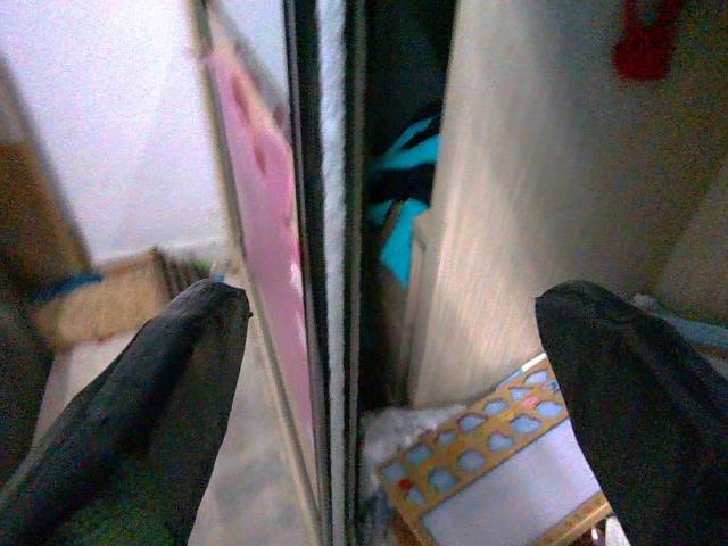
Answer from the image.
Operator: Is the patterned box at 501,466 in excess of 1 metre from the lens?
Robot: No.
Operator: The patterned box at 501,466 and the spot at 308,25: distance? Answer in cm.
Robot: About 47.0 centimetres.
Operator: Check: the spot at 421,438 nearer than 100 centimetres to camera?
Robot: Yes.
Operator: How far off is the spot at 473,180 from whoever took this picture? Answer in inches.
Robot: About 15.6 inches.
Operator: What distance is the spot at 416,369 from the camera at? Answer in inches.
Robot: About 21.3 inches.
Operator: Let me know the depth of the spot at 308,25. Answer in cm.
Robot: About 19.6 centimetres.
